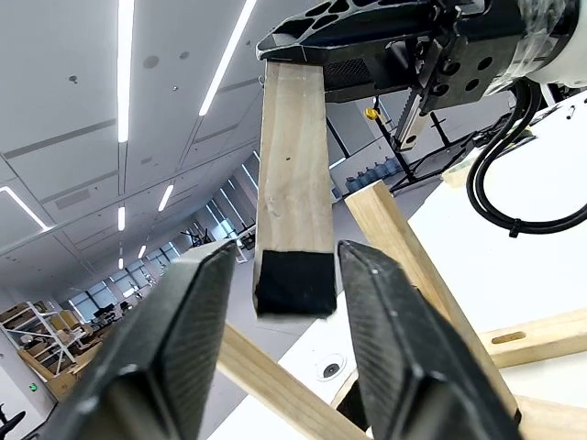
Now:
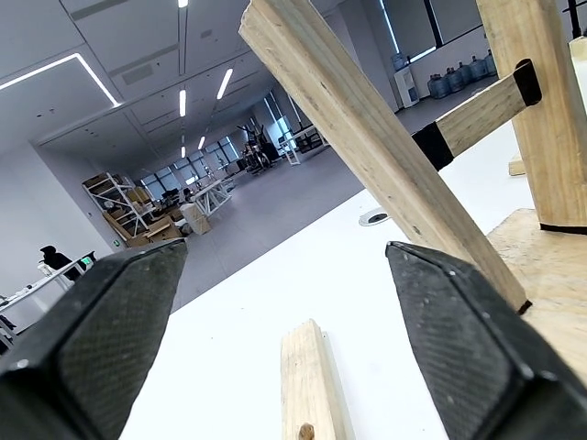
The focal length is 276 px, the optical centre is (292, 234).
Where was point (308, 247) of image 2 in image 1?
[268, 413]
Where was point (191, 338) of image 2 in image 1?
out of view
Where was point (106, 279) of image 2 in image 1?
on the gripper
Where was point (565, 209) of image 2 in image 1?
hidden
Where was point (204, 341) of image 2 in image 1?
out of view
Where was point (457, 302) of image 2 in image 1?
on the gripper
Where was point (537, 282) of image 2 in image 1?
out of view
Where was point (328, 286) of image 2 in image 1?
out of view
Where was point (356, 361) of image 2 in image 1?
out of view
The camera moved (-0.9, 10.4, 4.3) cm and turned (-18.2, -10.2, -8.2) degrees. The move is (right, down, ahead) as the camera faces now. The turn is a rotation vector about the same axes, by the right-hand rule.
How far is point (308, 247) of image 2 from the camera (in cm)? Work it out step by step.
Match in image 1: (268, 413)
Lens distortion: small
With the camera's turn undone = (268, 413) rotated by (18.2, 10.2, 8.2) degrees = (301, 305)
Disparity in y = 305 - 247 = 58 px
Pixels from centre = 305 - 234 = 71 px
Depth = (focal length * move down - pixels from centre * move ahead) / disparity = (276 * 10.4 - 71 * 4.3) / 58 = (2870.4 - 305.3) / 58 = 2565.1 / 58 = 44.2 cm
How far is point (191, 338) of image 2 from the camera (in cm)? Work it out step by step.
Match in image 1: out of view, so can't triangulate
Depth ≈ 36.5 cm
